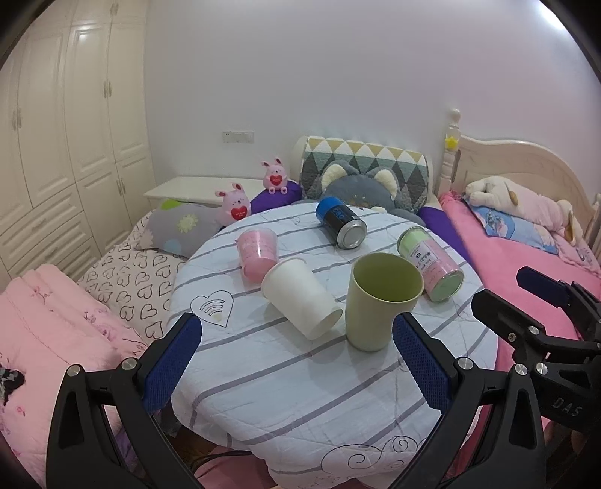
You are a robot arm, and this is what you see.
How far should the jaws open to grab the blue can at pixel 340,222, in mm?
My estimate is 63 millimeters.
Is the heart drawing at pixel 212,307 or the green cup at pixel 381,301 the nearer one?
The green cup is nearer.
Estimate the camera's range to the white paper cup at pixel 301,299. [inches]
Maybe 10 inches.
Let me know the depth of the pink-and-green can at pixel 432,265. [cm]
It's 31 centimeters away.
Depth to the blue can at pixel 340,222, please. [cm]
It's roughly 41 centimeters from the lens.
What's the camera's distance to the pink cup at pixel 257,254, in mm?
329 millimeters, roughly.
